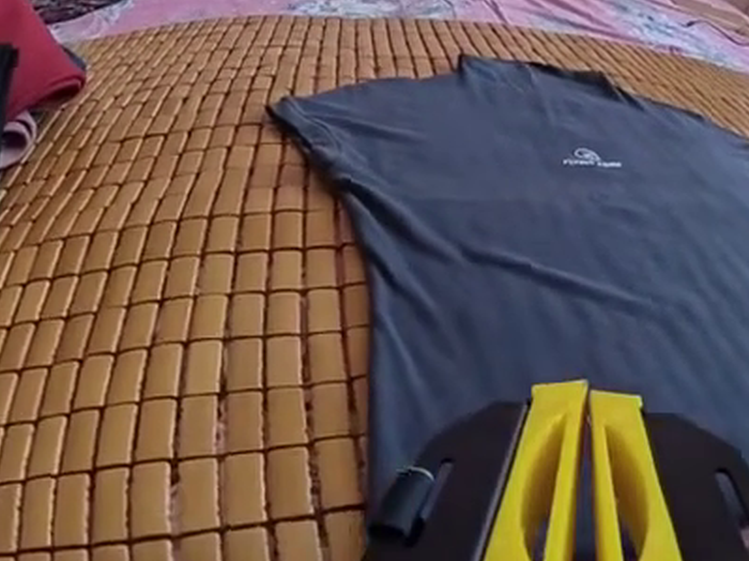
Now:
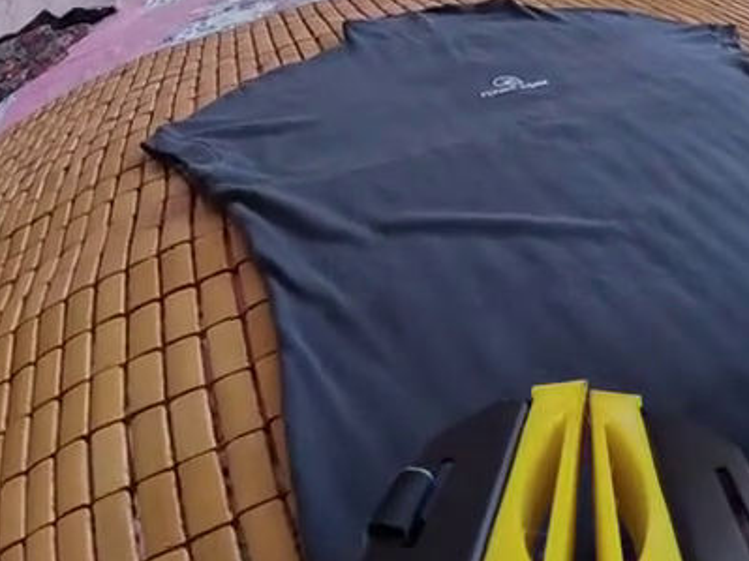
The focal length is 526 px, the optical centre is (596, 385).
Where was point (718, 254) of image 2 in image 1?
[720, 348]
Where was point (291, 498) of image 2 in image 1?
[364, 439]
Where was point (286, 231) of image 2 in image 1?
[389, 231]
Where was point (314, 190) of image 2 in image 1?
[417, 204]
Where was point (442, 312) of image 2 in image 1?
[504, 335]
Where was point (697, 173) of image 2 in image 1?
[721, 279]
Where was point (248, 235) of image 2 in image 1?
[356, 223]
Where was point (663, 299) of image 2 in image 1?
[671, 372]
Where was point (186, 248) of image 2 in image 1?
[298, 216]
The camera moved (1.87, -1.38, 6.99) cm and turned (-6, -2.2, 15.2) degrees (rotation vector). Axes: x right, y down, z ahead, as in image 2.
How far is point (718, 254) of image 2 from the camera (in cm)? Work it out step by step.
Same point in image 1: (720, 348)
Lens distortion: small
Without the rotation = (720, 348) rotated by (6, 2.2, -15.2) degrees = (722, 257)
Parallax in x = 722 − 718 = 4 px, too small to triangulate
Depth by eye ≈ 27.5 cm
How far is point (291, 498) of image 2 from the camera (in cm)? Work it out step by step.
Same point in image 1: (364, 439)
Lens distortion: too large to triangulate
Depth by eye ≈ 17.8 cm
